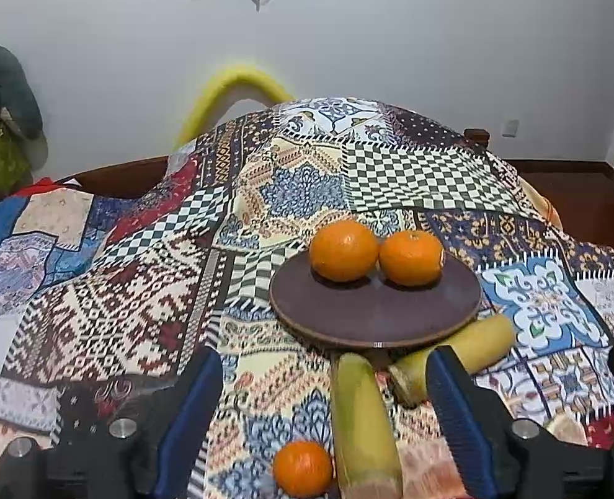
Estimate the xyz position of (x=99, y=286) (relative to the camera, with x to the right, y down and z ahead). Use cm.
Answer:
(-21.9, 3.8, 35.9)

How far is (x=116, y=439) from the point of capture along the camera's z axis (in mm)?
69

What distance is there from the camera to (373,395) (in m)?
0.227

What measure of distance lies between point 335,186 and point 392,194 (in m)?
0.083

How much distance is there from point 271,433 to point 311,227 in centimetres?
26.8

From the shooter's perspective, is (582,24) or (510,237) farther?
(582,24)

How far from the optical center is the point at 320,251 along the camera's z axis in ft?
1.187

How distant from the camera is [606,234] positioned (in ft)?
4.534

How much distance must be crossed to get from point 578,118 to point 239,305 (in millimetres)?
2130

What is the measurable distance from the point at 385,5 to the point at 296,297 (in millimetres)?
1348

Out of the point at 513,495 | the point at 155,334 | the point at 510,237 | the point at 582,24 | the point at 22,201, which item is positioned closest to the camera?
the point at 513,495

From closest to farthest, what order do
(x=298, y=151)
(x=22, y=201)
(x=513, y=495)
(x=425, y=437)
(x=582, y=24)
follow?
1. (x=513, y=495)
2. (x=425, y=437)
3. (x=298, y=151)
4. (x=22, y=201)
5. (x=582, y=24)

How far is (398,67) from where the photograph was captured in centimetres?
139.2

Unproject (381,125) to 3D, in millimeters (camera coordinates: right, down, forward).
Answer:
(129, -220, 642)

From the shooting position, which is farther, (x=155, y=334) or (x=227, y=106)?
(x=227, y=106)

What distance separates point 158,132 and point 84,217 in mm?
739

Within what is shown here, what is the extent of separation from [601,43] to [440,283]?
200.0 centimetres

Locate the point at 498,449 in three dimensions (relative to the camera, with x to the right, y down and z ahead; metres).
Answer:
(0.039, 0.041, 0.063)

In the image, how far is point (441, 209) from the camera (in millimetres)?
473

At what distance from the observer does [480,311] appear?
1.054 ft

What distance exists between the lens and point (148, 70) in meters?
1.256

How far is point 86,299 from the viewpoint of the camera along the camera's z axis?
0.340 m

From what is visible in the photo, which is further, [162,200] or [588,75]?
[588,75]
